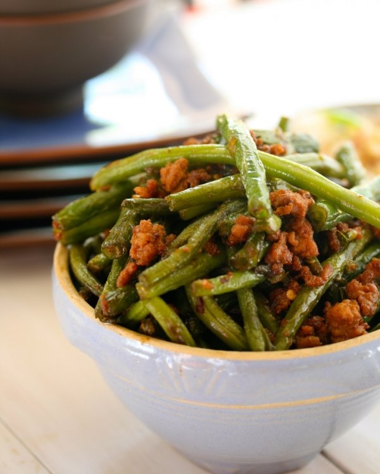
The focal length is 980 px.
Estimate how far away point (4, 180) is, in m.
0.520
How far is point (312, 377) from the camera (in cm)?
34.3
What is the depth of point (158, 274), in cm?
35.4
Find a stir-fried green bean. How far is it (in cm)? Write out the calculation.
Position in the image: (249, 169)
Edges: (225, 115), (273, 231)
Apparent size = √((273 − 225)² + (231 − 115)²) = 126 px
Physical size ≈ 4.7 cm
Distance from the camera = focal length × physical size ÷ apparent size = 980 × 4.7 ÷ 126 = 36.6 cm
